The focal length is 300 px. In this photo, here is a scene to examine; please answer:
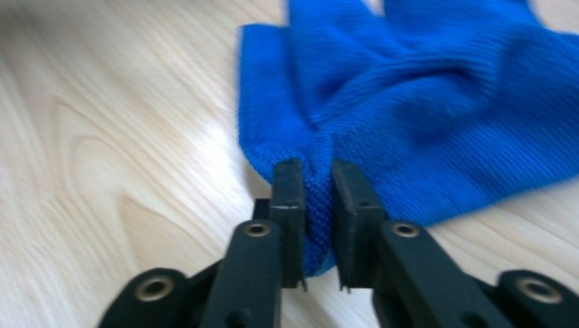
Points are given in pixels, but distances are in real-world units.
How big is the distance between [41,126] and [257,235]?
0.465 feet

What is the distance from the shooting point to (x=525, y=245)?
126 millimetres

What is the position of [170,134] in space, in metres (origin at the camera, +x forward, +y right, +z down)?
(0.145, -0.058, -0.014)

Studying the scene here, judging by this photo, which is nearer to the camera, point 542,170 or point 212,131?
point 542,170

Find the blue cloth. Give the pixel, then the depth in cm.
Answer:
(425,96), 9.5 cm

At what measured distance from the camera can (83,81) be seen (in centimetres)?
15.9

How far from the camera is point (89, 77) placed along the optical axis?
0.16 meters

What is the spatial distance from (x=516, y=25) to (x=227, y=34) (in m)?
0.15

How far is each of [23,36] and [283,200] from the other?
203 millimetres

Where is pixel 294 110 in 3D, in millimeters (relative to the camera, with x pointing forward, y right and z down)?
(131, 2, -24)

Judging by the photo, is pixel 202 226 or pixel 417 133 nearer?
pixel 417 133

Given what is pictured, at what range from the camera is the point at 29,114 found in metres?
0.15

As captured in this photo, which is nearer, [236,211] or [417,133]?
[417,133]

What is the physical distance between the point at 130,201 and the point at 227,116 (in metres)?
0.06

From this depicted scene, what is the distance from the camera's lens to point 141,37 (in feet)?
0.59

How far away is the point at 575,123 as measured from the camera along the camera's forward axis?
8.9cm

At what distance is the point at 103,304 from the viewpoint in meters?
0.11

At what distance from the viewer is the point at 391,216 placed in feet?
0.33
